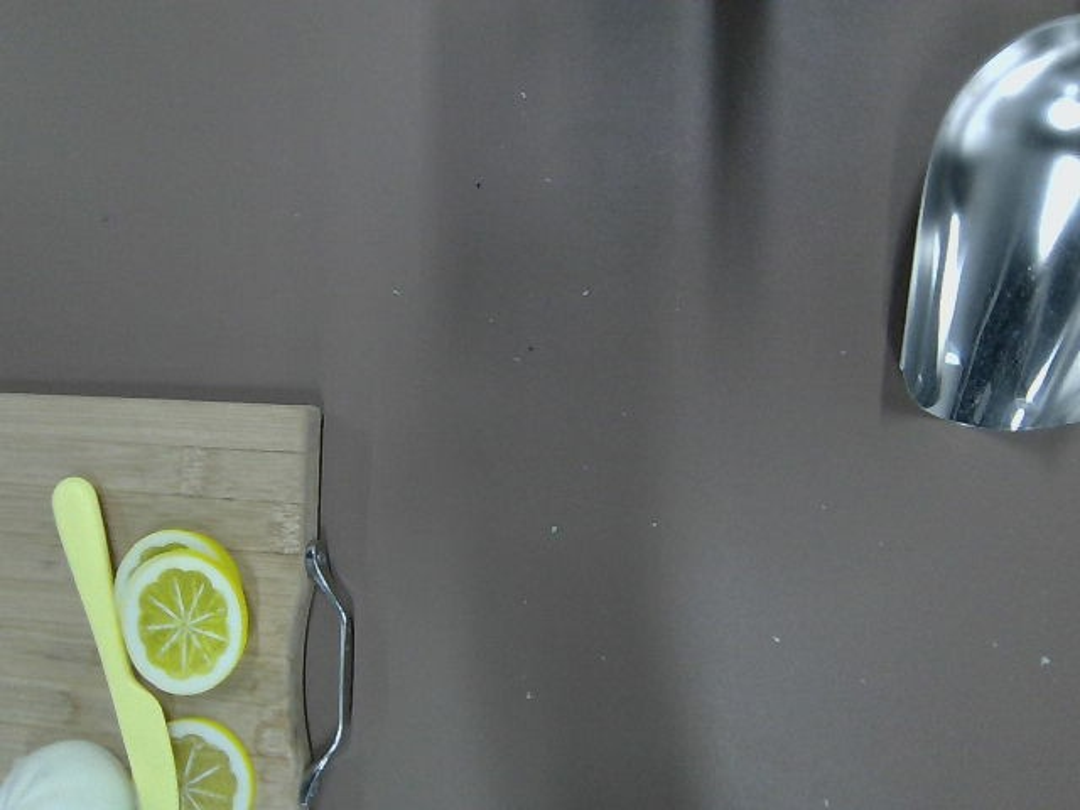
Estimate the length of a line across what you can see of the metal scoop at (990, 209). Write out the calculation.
Physical span: about 13.5 cm
Endpoints: (990, 61), (990, 427)
Apparent span = 427 - 61 = 366 px
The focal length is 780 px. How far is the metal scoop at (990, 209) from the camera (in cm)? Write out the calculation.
Distance = focal length * physical span / apparent span = 780 * 13.5 / 366 = 28.8 cm
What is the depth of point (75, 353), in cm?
37.8
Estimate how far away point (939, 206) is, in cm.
28.6
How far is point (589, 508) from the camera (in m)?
0.34
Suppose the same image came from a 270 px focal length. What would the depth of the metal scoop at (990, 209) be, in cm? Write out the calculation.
Distance = focal length * physical span / apparent span = 270 * 13.5 / 366 = 10.0 cm
